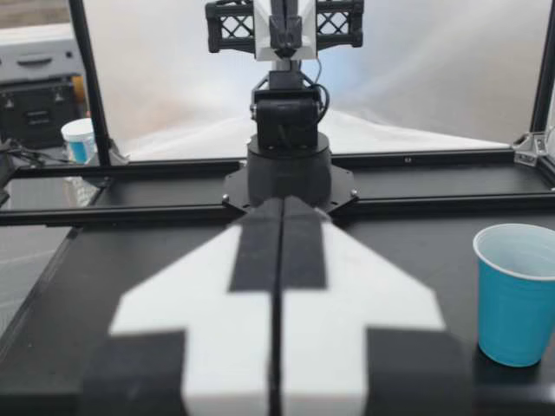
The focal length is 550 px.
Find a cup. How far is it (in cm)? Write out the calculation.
Pixel: (516, 295)
Edge pixels: (513, 224), (513, 367)
Size in the image = 367 - 224 = 143 px
True size: about 14.0 cm
Depth = focal length * true size / size in the image = 550 * 14.0 / 143 = 53.8 cm
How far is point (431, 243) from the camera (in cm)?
75.5
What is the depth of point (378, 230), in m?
0.790
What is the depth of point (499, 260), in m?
0.552
